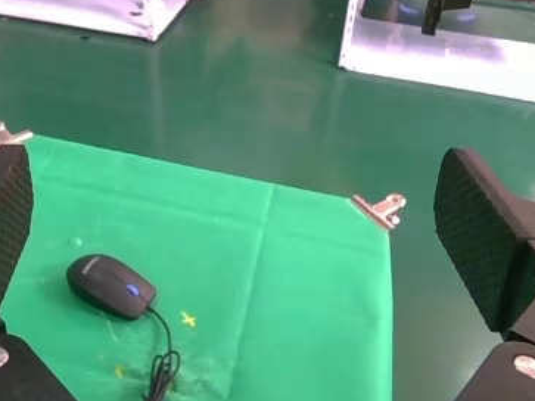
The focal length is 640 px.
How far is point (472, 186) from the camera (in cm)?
14.0
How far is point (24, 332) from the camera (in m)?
0.68
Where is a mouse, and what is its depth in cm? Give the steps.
Position in the image: (108, 285)
Opposite edges: (71, 265), (149, 304)
Span in the image = sqrt((149 - 71)^2 + (304 - 265)^2) = 87 px
Physical span: about 9.6 cm
Distance from the camera = focal length * physical span / span in the image = 640 * 9.6 / 87 = 70.6 cm
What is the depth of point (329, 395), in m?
0.64
